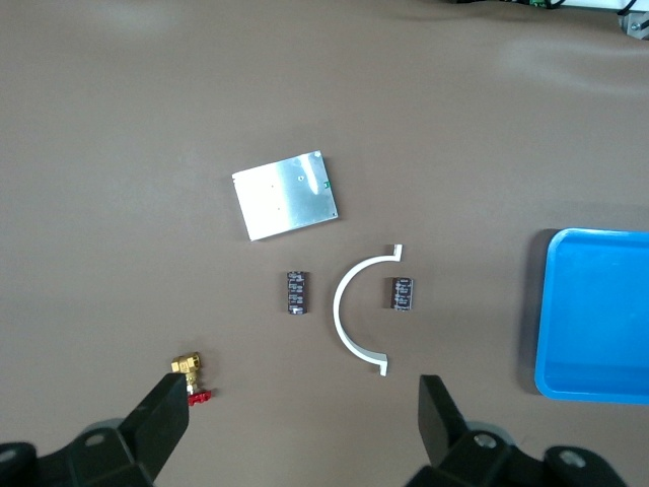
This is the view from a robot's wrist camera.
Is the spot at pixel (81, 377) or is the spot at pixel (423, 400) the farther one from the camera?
the spot at pixel (81, 377)
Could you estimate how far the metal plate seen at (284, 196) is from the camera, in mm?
559 mm
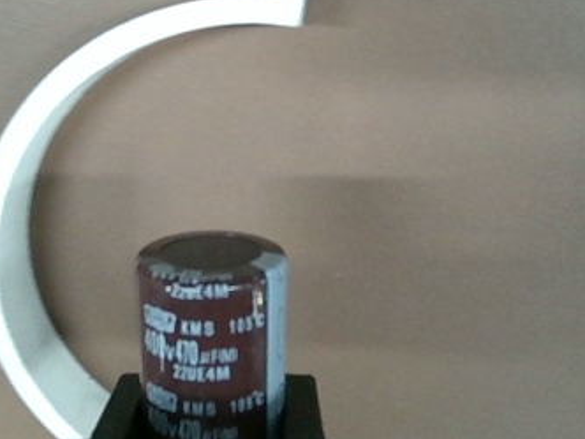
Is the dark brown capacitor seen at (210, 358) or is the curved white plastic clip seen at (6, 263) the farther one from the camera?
the curved white plastic clip
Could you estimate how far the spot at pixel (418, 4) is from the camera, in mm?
192 mm
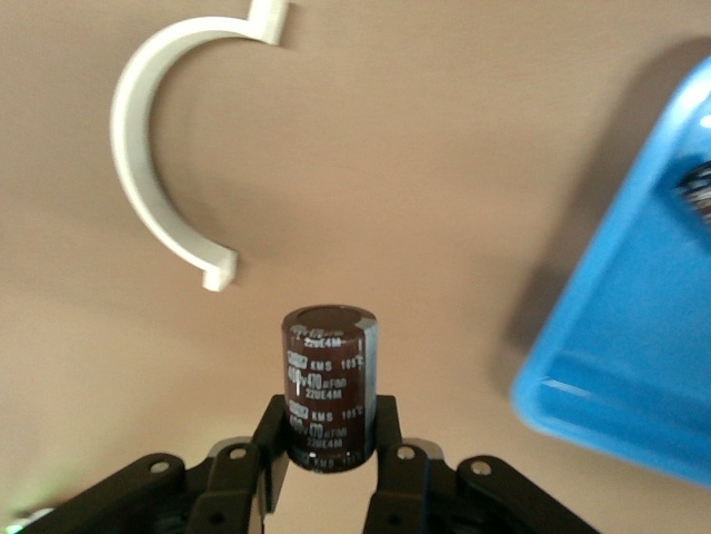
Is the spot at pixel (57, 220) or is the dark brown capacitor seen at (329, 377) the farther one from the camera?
the spot at pixel (57, 220)
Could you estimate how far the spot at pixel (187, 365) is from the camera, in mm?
389 mm
